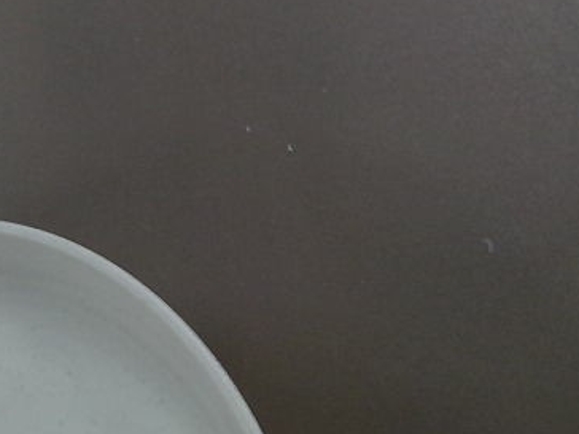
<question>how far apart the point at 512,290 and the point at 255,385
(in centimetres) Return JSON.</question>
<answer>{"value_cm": 7.5}</answer>
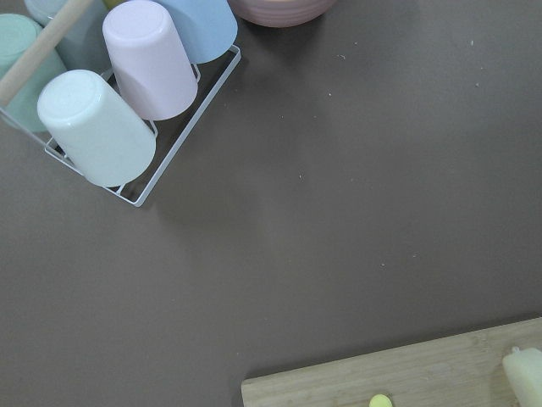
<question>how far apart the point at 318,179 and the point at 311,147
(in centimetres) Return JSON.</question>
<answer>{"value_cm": 4.1}</answer>
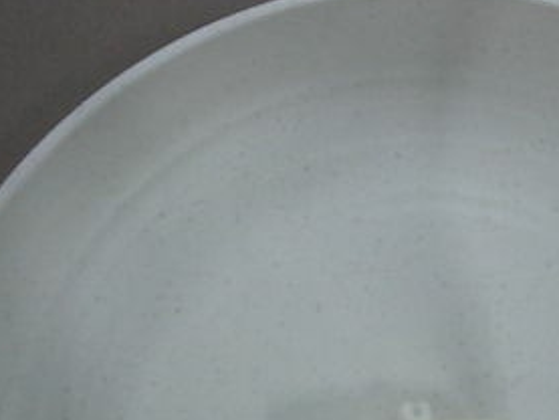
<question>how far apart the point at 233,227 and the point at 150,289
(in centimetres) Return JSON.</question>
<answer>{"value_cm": 2.1}</answer>
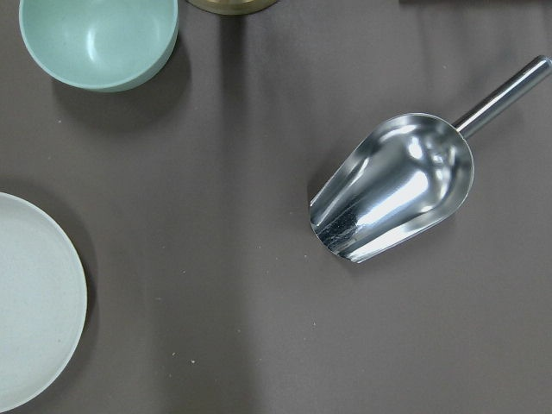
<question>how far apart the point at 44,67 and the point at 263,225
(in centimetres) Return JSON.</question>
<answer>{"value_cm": 22.9}</answer>
